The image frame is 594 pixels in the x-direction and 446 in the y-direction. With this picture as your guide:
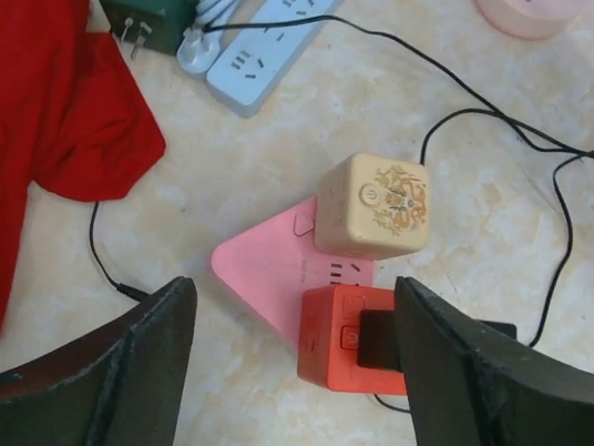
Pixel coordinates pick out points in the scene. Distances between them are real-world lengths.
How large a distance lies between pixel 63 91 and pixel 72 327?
0.17 metres

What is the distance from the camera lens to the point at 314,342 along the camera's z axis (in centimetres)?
28.6

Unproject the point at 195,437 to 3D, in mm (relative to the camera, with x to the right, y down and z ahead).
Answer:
(-72, 151, 336)

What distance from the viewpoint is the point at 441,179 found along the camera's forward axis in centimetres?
39.4

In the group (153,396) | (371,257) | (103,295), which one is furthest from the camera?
(103,295)

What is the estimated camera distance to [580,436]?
52mm

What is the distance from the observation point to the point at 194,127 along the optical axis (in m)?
0.39

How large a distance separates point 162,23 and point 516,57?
304 mm

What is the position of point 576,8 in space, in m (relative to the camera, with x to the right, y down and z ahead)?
(0.239, -0.183, 0.406)

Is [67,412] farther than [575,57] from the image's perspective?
No

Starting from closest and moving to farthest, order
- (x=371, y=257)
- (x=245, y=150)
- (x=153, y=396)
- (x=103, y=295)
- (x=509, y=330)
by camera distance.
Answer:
(x=153, y=396), (x=509, y=330), (x=371, y=257), (x=103, y=295), (x=245, y=150)

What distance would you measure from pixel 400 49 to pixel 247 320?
0.866 feet

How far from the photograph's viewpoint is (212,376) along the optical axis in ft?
1.13

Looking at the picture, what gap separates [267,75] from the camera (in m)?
0.37

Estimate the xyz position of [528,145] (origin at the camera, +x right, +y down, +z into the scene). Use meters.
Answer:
(0.196, -0.066, 0.406)

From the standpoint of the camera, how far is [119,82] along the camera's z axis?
1.210 feet

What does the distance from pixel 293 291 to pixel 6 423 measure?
277 millimetres

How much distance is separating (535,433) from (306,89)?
1.207 feet

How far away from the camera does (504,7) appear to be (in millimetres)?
408

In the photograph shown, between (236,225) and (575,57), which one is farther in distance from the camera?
(575,57)

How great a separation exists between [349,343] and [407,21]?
0.982 feet

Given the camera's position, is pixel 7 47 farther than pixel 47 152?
No

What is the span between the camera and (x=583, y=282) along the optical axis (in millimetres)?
384
